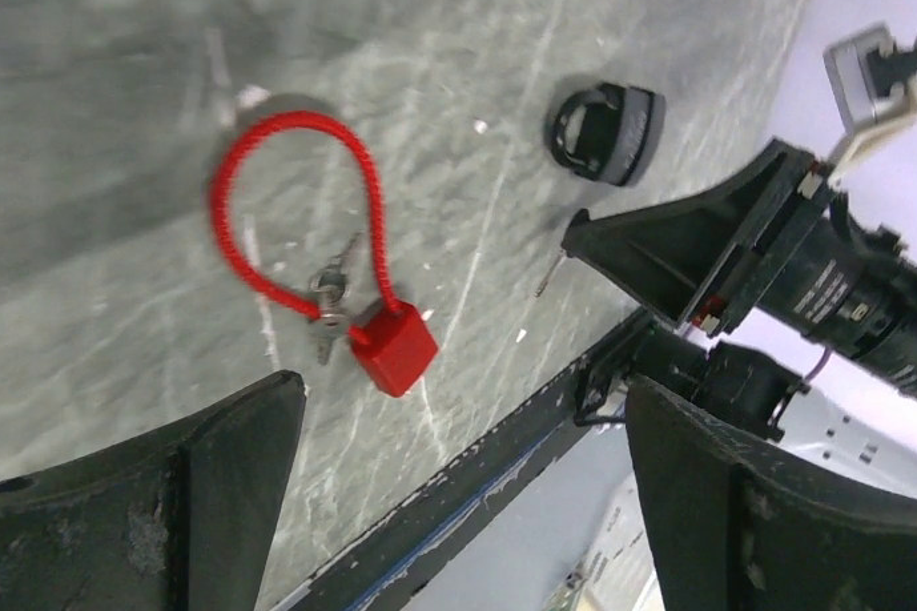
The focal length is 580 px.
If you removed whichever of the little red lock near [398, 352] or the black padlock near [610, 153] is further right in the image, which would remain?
The little red lock.
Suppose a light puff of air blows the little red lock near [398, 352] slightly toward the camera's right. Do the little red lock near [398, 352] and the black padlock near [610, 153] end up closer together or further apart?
Closer together.
